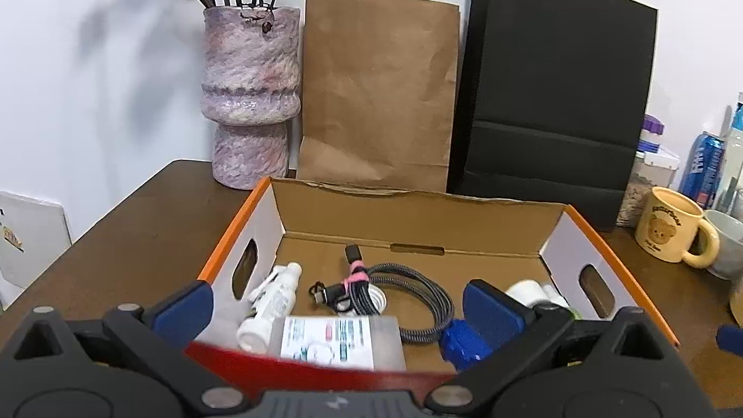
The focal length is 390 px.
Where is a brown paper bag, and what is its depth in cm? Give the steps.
Position in the image: (378, 93)
Opposite edges: (303, 56), (456, 67)
Size in the image = sqrt((456 - 303)^2 + (67 - 56)^2) = 153 px
Actual size ≈ 20.3 cm
Depth = focal length * actual size / size in the image = 390 * 20.3 / 153 = 51.7 cm
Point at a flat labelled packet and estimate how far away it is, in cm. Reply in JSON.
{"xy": [330, 337], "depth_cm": 23.2}
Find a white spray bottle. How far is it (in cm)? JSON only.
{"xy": [272, 298], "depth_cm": 28.3}
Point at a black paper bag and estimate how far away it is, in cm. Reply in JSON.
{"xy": [551, 88], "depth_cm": 42.0}
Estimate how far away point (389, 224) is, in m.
0.405
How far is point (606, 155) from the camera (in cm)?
43.5
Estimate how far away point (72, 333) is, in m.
0.071
